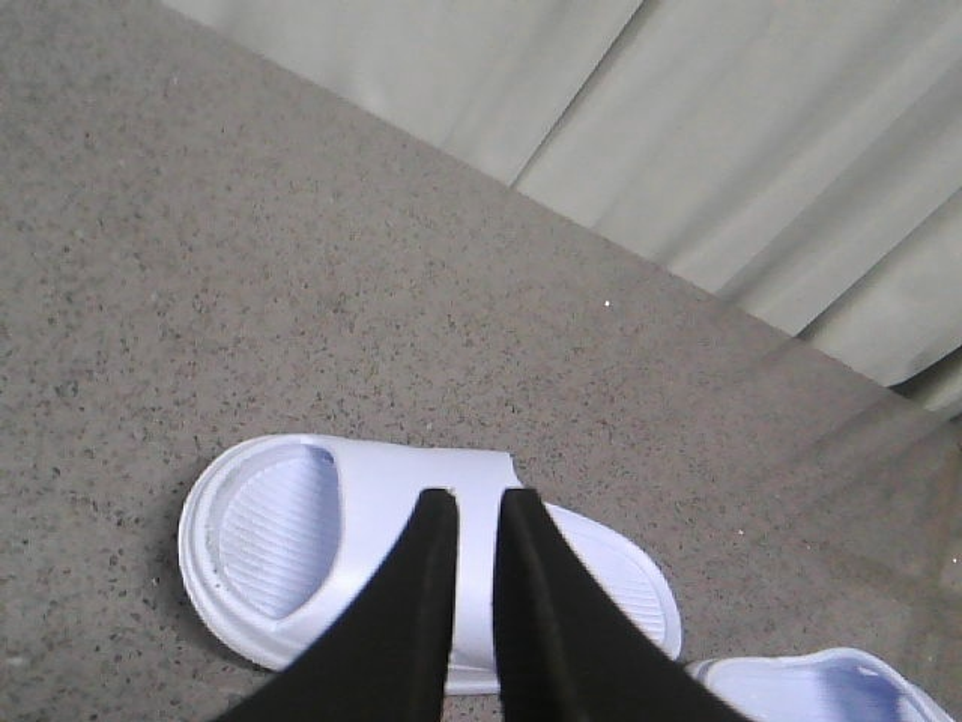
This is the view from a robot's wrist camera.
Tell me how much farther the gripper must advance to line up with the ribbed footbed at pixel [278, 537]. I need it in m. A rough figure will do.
around 0.13 meters
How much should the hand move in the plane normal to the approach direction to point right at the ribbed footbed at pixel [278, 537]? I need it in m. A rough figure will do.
0.07 meters to the left / 0.10 meters down
